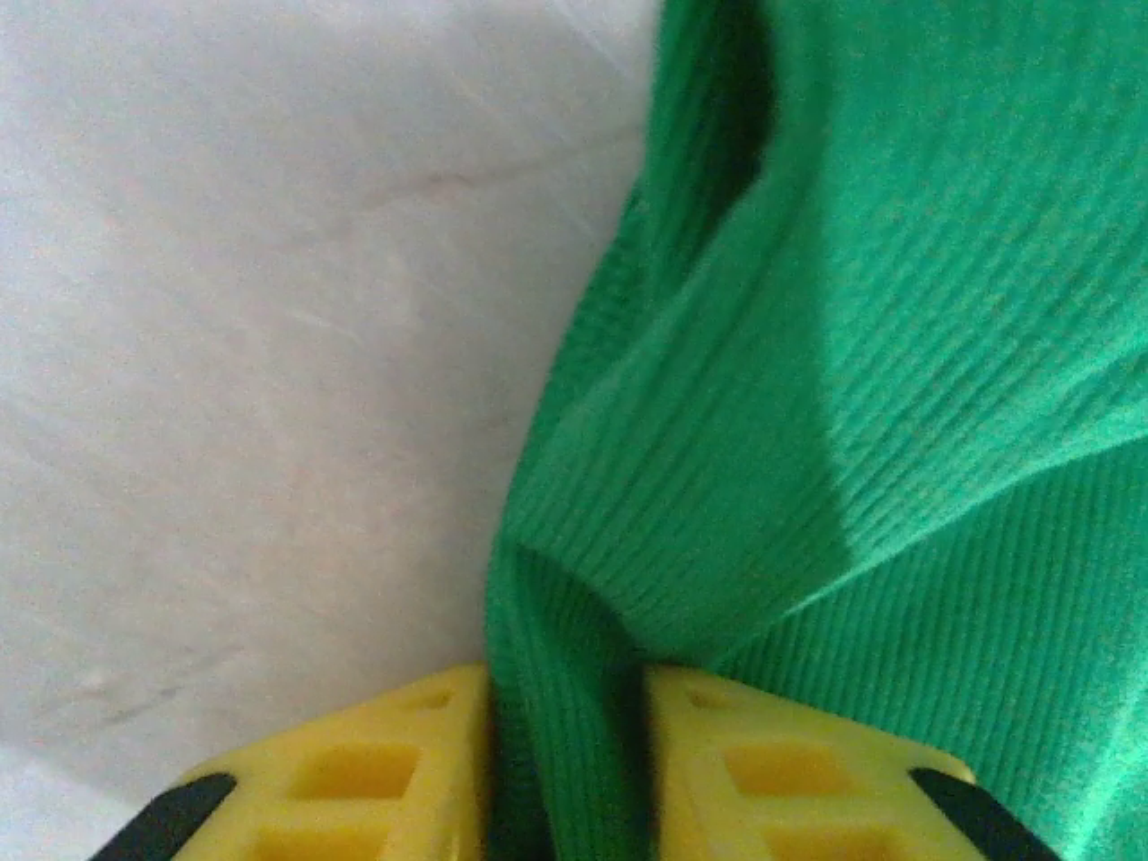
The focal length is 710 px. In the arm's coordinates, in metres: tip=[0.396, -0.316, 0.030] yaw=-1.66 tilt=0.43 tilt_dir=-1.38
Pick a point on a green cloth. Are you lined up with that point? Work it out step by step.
Green cloth: at (834, 467)
Spot straight below the gripper: (569, 699)
Gap right in the picture: about 0.025 m
Gap up in the picture: about 0.034 m
Picture right, in the arm's axes = (cos(yaw), sin(yaw)) = (cos(-1.66), sin(-1.66)) = (-0.089, -0.996)
Picture up, in the arm's axes = (-sin(yaw), cos(yaw)) = (0.996, -0.089)
Move = gap right * picture right + gap up * picture up = 0.025 * (-0.089, -0.996) + 0.034 * (0.996, -0.089) = (0.032, -0.028) m
Goal = tip + move = (0.396, -0.316) + (0.032, -0.028) = (0.428, -0.344) m
Distance to move = sqrt(0.032^2 + (-0.028)^2) = 0.043 m
Lined up (within 0.02 m)? 0.043 >= 0.02, so no
